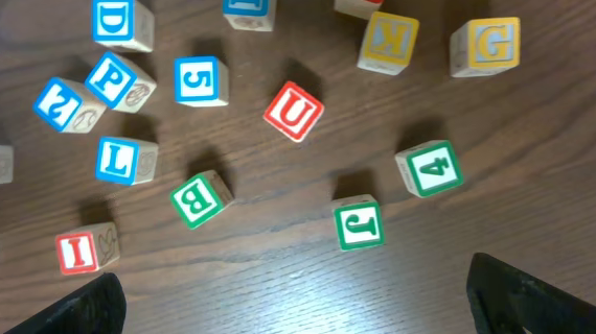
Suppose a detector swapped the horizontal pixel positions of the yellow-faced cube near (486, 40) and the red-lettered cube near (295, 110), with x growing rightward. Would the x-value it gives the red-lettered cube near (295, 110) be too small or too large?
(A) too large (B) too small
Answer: A
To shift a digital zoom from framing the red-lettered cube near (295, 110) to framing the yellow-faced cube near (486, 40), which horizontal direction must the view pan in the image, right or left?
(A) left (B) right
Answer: B
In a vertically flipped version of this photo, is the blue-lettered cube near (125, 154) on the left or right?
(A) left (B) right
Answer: A
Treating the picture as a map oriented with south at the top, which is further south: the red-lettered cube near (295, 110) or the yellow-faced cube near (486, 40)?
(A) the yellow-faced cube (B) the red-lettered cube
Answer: A
